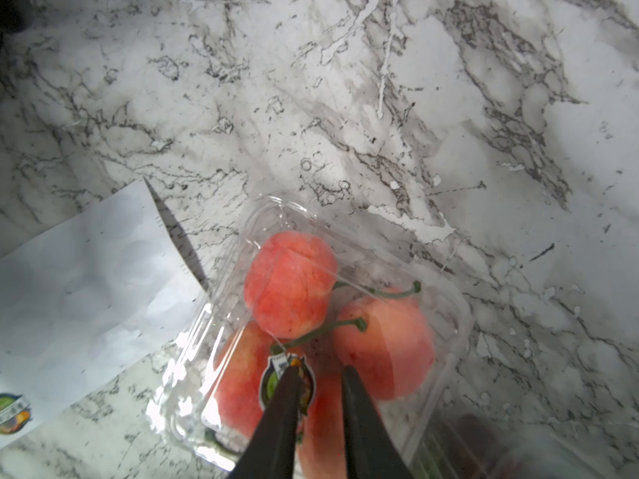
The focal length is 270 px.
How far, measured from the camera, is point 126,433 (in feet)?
0.45

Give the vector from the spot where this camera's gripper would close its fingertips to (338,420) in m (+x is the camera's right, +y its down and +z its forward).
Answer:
(0.006, 0.018, 0.010)

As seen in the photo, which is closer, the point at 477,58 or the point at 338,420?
the point at 338,420

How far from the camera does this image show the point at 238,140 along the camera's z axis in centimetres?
14.1

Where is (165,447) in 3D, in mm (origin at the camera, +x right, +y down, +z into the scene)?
(-78, 99, 139)

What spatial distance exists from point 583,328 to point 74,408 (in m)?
0.27

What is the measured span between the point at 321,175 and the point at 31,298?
6.15 inches

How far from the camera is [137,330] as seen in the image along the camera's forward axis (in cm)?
13.8

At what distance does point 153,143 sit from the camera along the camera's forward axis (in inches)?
5.46

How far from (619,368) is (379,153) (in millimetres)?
179

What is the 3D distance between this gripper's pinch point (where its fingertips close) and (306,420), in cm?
2.3

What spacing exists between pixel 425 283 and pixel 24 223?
0.685ft

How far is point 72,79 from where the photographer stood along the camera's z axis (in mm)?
137

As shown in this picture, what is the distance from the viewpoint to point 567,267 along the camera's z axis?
0.15 metres

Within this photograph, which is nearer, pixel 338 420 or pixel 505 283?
pixel 338 420

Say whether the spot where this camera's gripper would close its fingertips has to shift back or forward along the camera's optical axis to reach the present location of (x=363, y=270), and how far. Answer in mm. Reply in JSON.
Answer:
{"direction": "forward", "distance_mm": 49}

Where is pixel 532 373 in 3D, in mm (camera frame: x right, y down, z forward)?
(119, 70, 151)

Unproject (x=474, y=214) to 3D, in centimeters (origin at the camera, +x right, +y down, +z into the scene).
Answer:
(8.6, -1.3, 14.8)

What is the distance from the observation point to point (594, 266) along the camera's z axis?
0.15 meters

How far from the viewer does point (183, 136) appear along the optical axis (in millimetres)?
140

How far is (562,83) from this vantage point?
0.492 ft

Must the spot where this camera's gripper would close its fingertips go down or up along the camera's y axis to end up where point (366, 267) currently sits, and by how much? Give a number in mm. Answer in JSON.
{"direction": "up", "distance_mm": 34}

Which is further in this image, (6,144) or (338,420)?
(6,144)

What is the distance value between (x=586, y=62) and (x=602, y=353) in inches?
6.14

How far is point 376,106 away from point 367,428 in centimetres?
13.7
